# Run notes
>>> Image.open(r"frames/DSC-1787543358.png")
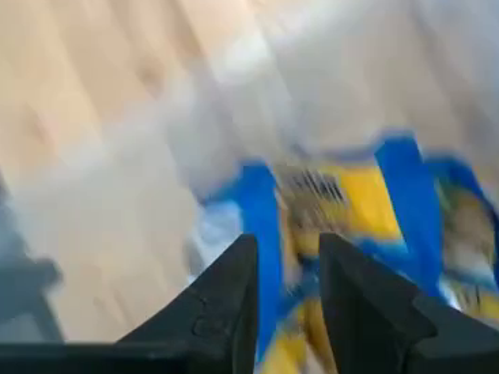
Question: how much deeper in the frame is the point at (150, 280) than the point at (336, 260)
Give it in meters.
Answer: 0.223

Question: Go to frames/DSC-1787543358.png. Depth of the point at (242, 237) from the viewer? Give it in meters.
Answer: 0.104

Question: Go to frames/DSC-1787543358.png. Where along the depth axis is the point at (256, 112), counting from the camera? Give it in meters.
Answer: 0.288

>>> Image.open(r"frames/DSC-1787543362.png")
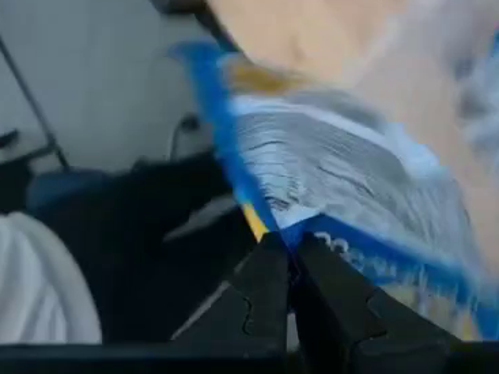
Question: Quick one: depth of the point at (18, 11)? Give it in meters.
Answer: 2.292

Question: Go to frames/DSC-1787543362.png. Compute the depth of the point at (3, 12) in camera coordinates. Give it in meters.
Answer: 2.397

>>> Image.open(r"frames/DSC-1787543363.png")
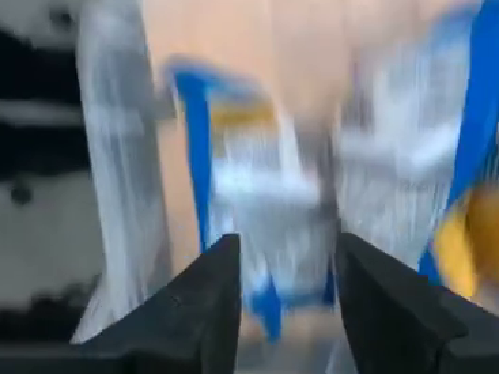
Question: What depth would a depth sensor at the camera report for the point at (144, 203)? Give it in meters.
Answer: 0.331

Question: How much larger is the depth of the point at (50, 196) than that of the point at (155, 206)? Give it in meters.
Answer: 1.183

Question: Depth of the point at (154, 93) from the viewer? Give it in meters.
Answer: 0.325

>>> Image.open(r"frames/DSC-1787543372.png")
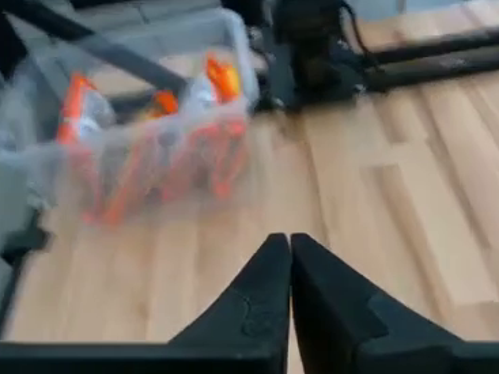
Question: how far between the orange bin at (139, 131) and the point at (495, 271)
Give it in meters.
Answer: 0.339

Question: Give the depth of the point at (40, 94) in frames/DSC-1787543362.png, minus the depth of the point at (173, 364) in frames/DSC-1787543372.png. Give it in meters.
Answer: 2.330

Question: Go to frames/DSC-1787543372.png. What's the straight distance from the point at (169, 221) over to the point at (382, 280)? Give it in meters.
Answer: 0.235

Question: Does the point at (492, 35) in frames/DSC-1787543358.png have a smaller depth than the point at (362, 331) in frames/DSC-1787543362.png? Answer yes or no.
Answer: No.

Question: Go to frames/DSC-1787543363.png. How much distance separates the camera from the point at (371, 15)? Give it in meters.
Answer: 0.261

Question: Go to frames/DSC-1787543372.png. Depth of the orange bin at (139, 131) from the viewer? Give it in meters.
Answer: 0.382

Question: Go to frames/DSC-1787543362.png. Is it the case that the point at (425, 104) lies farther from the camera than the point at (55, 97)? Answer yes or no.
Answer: No.

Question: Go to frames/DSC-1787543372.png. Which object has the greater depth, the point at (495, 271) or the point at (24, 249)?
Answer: point at (24, 249)

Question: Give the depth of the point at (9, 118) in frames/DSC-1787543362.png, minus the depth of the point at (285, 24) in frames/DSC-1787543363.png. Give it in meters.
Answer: 2.354

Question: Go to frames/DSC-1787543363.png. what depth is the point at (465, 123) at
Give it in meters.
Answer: 0.148

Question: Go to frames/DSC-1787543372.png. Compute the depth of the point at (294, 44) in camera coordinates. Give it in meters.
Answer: 0.543

